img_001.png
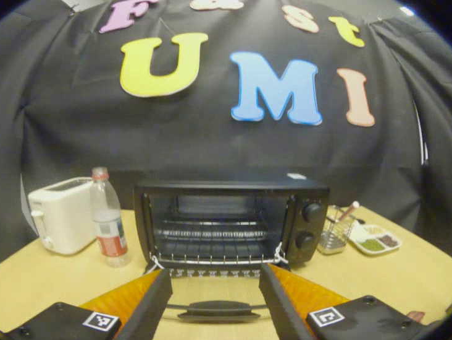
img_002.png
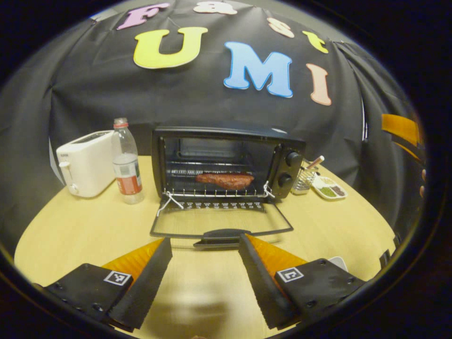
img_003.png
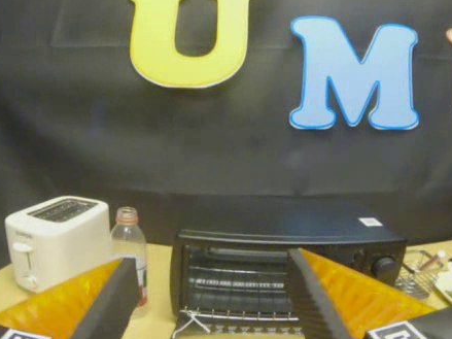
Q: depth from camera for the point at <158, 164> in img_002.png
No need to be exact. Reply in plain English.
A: Depth: 12 inches.
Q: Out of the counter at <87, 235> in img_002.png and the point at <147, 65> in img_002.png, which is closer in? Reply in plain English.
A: That would be the counter at <87, 235> in img_002.png.
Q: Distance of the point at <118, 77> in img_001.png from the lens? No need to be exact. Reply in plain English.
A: Around 24 inches.
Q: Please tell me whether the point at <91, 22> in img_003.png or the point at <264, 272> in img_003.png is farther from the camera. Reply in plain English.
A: Looks like the point at <91, 22> in img_003.png.
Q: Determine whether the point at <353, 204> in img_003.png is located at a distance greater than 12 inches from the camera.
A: Yes
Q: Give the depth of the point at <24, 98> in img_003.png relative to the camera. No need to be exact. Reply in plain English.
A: 31 inches or so.
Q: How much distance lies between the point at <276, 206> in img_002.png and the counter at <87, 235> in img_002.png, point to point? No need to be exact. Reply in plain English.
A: About 19 inches.
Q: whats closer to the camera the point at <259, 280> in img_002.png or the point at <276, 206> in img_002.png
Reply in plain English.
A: It looks like the point at <259, 280> in img_002.png is nearer.
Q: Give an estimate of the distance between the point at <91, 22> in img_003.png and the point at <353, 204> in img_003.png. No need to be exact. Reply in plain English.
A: My estimate is 34 inches.
